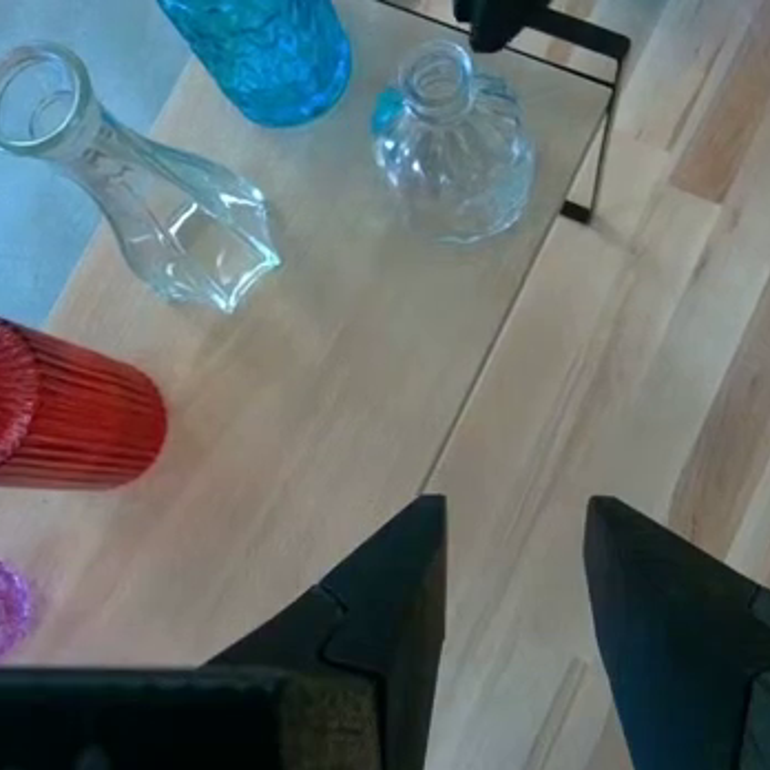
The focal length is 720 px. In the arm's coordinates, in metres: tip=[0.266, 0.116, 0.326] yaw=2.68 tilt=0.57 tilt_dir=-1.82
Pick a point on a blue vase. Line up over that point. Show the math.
Blue vase: pixel (271, 47)
Going straight down, the gripper lands at: (553, 546)
Offset right in the image ≈ -0.106 m
Offset up in the image ≈ 0.194 m
Image right, in the arm's axes = (cos(yaw), sin(yaw)) = (cos(2.68), sin(2.68)) = (-0.895, 0.445)
Image up, in the arm's axes = (-sin(yaw), cos(yaw)) = (-0.445, -0.895)
Move = offset right * image right + offset up * image up = -0.106 * (-0.895, 0.445) + 0.194 * (-0.445, -0.895) = (0.009, -0.221) m
Goal = tip + move = (0.266, 0.116) + (0.009, -0.221) = (0.275, -0.105) m
Distance to move = sqrt(0.009^2 + (-0.221)^2) = 0.221 m
Lined up before the move (within 0.02 m)? 0.221 >= 0.02, so no
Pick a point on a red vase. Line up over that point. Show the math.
Red vase: pixel (5, 408)
Going straight down, the gripper lands at: (553, 546)
Offset right in the image ≈ -0.173 m
Offset up in the image ≈ 0.041 m
Image right, in the arm's axes = (cos(yaw), sin(yaw)) = (cos(2.68), sin(2.68)) = (-0.895, 0.445)
Image up, in the arm's axes = (-sin(yaw), cos(yaw)) = (-0.445, -0.895)
Move = offset right * image right + offset up * image up = -0.173 * (-0.895, 0.445) + 0.041 * (-0.445, -0.895) = (0.137, -0.114) m
Goal = tip + move = (0.266, 0.116) + (0.137, -0.114) = (0.403, 0.002) m
Distance to move = sqrt(0.137^2 + (-0.114)^2) = 0.178 m
Lined up before the move (within 0.02 m)? 0.178 >= 0.02, so no
